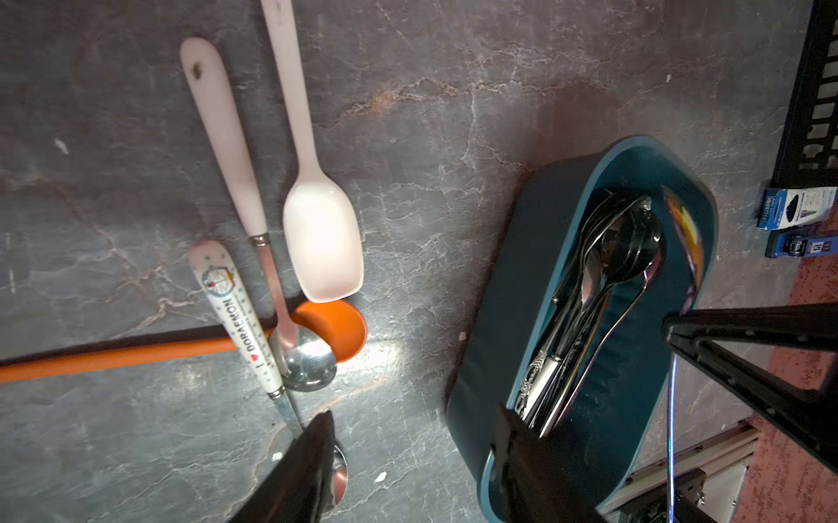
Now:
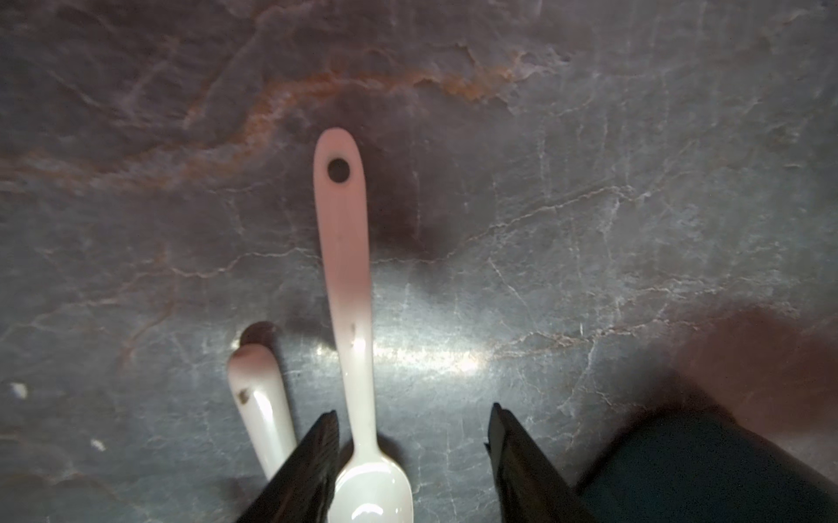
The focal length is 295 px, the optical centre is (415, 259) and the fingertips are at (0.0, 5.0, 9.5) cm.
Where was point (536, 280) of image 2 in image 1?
[416, 28]
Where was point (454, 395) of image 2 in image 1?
[375, 133]
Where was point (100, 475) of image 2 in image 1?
[63, 184]
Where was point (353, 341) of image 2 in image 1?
[281, 18]
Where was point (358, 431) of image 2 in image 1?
[300, 138]
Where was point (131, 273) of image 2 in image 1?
out of view
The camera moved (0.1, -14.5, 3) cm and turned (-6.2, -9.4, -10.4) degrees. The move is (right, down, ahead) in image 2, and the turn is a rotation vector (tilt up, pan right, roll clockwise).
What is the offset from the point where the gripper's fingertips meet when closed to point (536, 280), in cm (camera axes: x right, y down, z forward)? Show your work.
Match in image 1: (416, 28)
Lens distortion: small
Corrected for the turn = (416, 28) rotated by (6.2, 9.4, 10.4) degrees = (518, -27)
Parallax in y = -27 - 280 = -307 px
Pixels from centre = -27 - 259 = -286 px
Depth = (focal length · move down - pixels from centre · move ahead) / parallax = (295 · (-14.5) - (-286) · 3) / (-307) = (-4277.5 - (-858)) / (-307) = -3419.5 / (-307) = 11.1 cm
Right of the camera = (x - centre x) · depth / focal length = (536 - 415) · 11.1 / 295 = 4.6 cm
Down from the camera = (y - centre y) · depth / focal length = (280 - 259) · 11.1 / 295 = 0.8 cm
From the fingertips = (right, down, depth) - fingertips = (4.6, 0.8, 11.1) - (0.0, 5.0, 9.5) = (4.6, -4.2, 1.6) cm
Between the fingers? no
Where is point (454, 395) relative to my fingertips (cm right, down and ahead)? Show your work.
Match in image 1: (375, 133)
Lens distortion: small
Corrected for the turn = (375, 133) rotated by (6.2, 9.4, 10.4) degrees = (450, 93)
Parallax in y = 93 - 395 = -302 px
Pixels from centre = 93 - 259 = -166 px
Depth = (focal length · move down - pixels from centre · move ahead) / parallax = (295 · (-14.5) - (-166) · 3) / (-302) = (-4277.5 - (-498)) / (-302) = -3779.5 / (-302) = 12.5 cm
Right of the camera ≈ 1.6 cm
Down from the camera ≈ 5.4 cm
From the fingertips = (right, down, depth) - fingertips = (1.6, 5.4, 12.5) - (0.0, 5.0, 9.5) = (1.6, 0.4, 3.0) cm
Between the fingers? no
